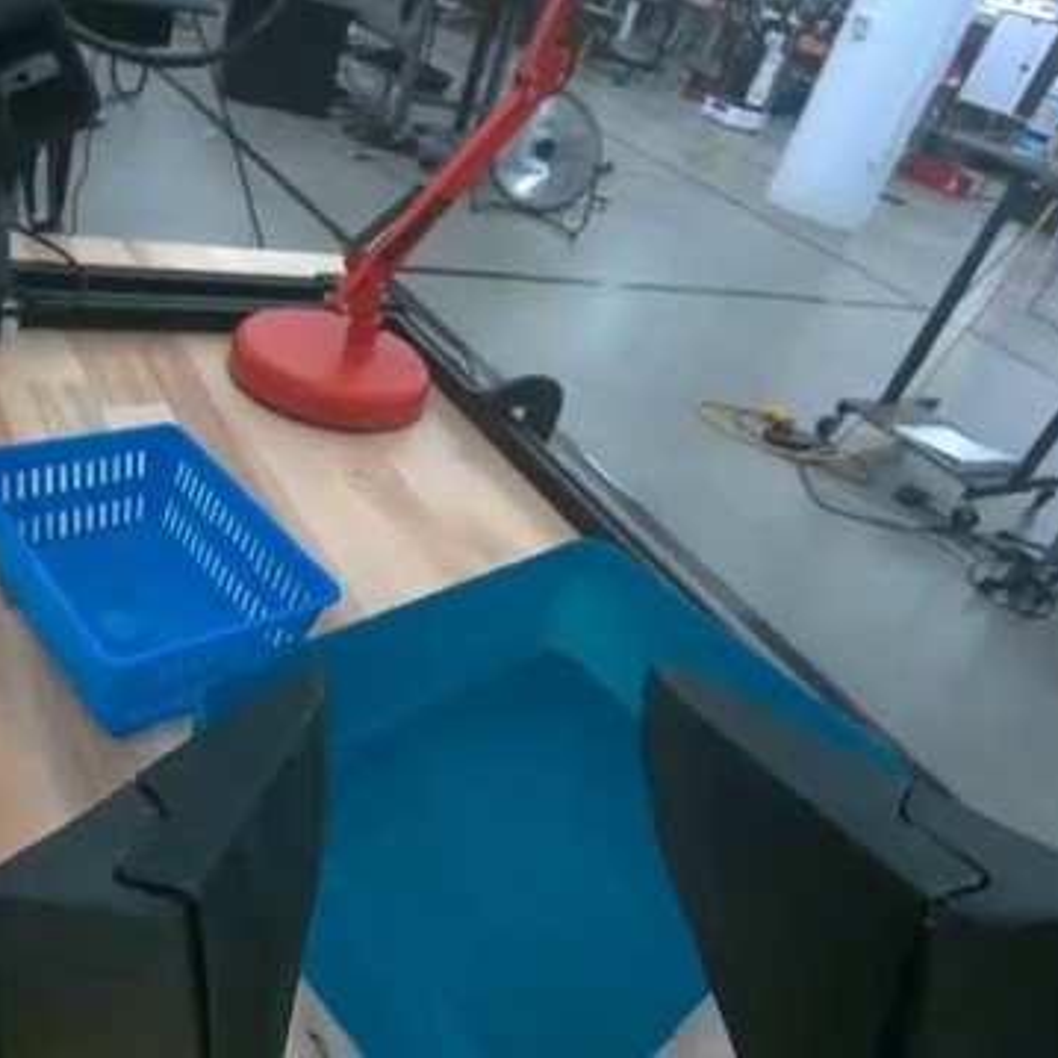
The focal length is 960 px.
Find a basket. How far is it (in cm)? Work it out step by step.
Pixel: (163, 584)
Edge pixels: (28, 622), (229, 478)
Apparent span = sqrt((229 - 28)^2 + (622 - 478)^2) = 247 px
Actual span: about 12.2 cm
Depth = focal length * actual span / apparent span = 960 * 12.2 / 247 = 47.4 cm
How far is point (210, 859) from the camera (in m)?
0.06
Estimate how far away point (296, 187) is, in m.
3.62
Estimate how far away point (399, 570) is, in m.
0.55
